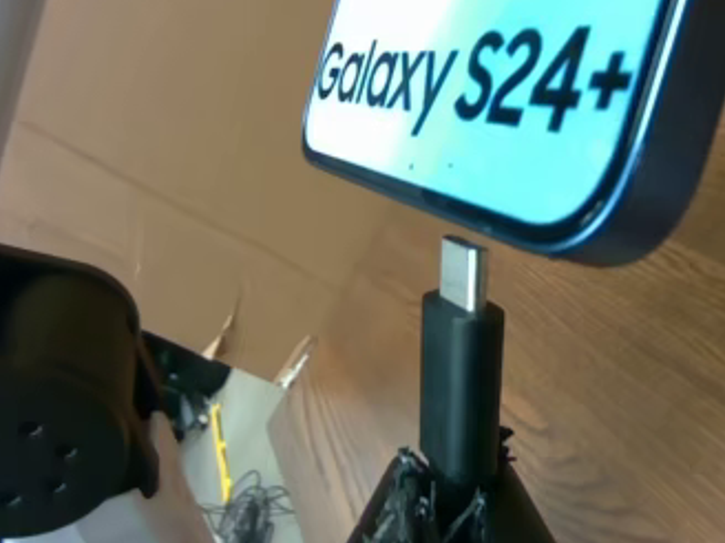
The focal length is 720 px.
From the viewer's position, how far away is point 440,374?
8.4 centimetres

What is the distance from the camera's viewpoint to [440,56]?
74 millimetres

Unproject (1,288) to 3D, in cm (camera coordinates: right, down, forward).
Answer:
(-13.1, 0.5, 28.6)

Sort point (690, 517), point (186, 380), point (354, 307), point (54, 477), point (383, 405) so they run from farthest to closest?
point (186, 380)
point (354, 307)
point (383, 405)
point (690, 517)
point (54, 477)

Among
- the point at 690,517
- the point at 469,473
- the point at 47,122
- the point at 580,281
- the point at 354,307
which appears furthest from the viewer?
the point at 354,307

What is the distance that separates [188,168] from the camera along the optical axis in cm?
84.0

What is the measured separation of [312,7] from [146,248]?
1.087ft

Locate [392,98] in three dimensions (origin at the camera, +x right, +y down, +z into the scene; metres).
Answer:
(0.004, -0.020, 0.082)

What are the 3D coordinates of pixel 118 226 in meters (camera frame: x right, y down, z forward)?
(-0.263, -0.051, 0.833)

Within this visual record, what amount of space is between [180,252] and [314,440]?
0.265m

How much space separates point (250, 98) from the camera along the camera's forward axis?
836 mm

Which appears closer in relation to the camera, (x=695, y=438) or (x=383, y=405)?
(x=695, y=438)

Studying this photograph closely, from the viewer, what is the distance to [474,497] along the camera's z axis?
78 mm

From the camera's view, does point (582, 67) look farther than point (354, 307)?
No

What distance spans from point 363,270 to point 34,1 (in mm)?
717

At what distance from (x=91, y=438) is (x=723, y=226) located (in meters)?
0.399

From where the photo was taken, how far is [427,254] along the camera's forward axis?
79.7 centimetres

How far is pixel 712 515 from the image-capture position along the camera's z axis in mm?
379

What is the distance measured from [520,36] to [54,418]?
222 mm

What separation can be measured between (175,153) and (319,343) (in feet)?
0.957

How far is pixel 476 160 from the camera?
6.4 cm

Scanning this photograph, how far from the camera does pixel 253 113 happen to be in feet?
2.765

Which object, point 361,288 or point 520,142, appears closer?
point 520,142
